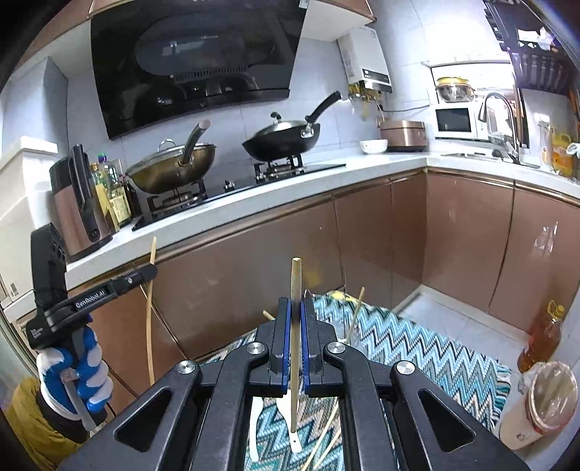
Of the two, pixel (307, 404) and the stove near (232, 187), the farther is the stove near (232, 187).
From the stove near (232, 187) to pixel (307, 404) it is 59.1 cm.
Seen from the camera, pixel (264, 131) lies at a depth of 72.5 cm.
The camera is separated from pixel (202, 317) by 53.2 cm.
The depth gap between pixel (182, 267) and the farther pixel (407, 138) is 68.4 cm.
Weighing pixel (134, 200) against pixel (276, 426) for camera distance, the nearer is pixel (276, 426).
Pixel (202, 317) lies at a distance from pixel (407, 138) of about 142.5 cm.
